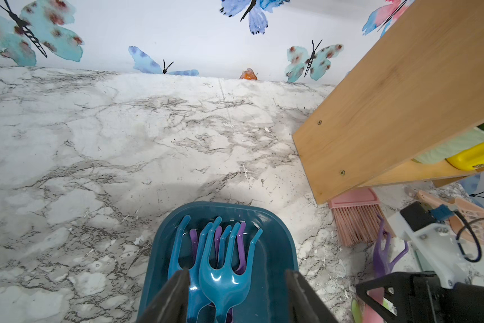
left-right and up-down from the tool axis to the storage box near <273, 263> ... 5.1 cm right; 13.6 cm down.
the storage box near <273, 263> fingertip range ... 18.8 cm.
